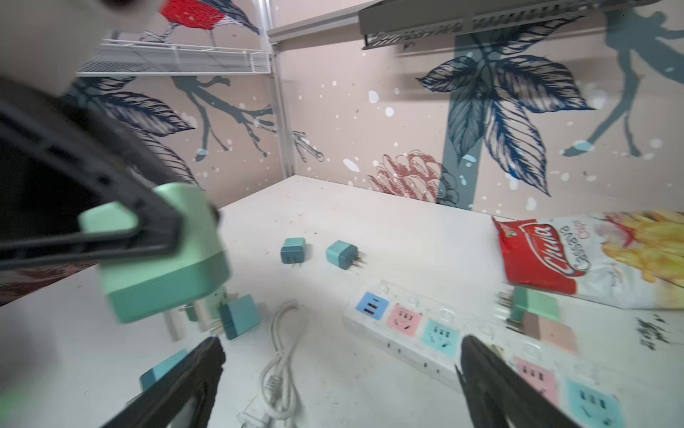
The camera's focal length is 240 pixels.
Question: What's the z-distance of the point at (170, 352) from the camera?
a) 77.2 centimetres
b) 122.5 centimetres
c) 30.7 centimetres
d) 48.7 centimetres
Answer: c) 30.7 centimetres

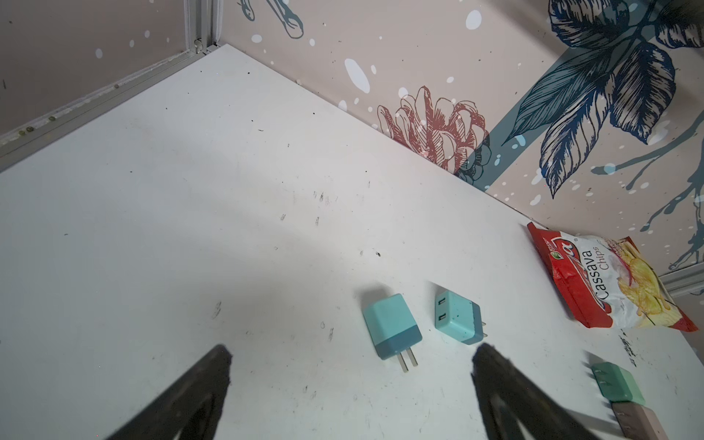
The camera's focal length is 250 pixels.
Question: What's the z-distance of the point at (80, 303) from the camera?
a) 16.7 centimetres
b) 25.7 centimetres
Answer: a) 16.7 centimetres

